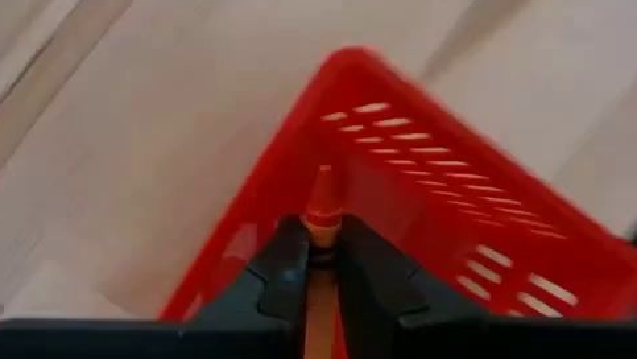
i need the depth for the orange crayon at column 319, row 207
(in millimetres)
99 millimetres

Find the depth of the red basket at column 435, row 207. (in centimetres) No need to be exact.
17 centimetres

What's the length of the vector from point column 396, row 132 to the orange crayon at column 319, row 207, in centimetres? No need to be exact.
4 centimetres

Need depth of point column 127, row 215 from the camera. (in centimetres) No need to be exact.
14 centimetres

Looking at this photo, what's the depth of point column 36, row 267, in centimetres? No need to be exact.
14 centimetres

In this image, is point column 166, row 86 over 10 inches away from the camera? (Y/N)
N

